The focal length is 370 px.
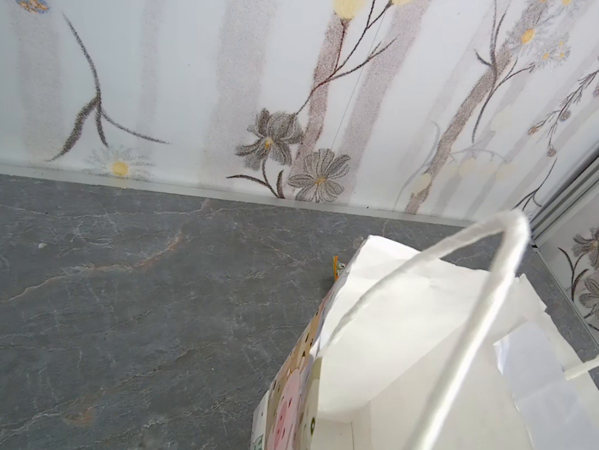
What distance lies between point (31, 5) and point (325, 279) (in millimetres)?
407

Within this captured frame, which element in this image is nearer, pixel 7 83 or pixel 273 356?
pixel 273 356

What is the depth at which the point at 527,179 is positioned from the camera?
29.27 inches

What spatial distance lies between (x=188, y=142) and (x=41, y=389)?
31.7 centimetres

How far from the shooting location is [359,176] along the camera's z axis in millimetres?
640

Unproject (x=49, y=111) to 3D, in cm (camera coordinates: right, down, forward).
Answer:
(-28.0, -11.7, 47.6)

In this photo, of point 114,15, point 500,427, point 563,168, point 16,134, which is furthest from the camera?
point 563,168

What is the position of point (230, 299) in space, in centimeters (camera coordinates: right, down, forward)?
(-8.0, 8.6, 45.1)

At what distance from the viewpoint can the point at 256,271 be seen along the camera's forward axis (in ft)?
1.60

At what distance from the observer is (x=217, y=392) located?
374 millimetres

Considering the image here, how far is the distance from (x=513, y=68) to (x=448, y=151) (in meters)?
0.15

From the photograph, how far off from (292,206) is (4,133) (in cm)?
35.9

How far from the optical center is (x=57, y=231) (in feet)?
1.45

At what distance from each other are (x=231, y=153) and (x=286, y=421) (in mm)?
435

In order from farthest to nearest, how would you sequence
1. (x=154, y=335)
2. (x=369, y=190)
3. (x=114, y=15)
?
(x=369, y=190), (x=114, y=15), (x=154, y=335)

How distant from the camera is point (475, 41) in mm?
517

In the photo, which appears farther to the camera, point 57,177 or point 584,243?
point 584,243

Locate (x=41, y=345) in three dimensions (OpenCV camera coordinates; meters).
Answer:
(-0.231, 0.105, 0.361)

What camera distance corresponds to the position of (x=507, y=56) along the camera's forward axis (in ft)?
1.78

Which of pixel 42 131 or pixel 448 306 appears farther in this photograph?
pixel 42 131

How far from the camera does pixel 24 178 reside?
47.6 cm

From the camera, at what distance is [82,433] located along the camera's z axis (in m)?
0.32

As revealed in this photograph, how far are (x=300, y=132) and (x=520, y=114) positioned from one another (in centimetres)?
39.9
